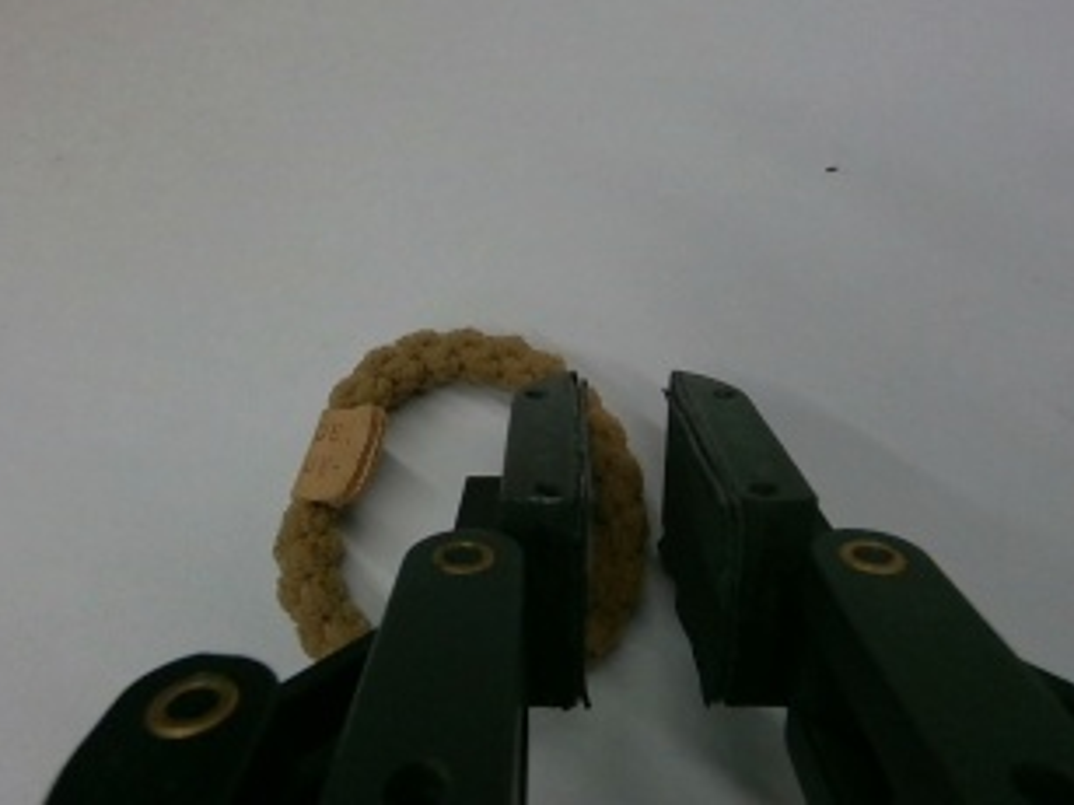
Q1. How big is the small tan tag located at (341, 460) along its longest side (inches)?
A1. I'd guess 0.6 inches.

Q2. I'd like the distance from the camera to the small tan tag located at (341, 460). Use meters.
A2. Around 0.117 meters.

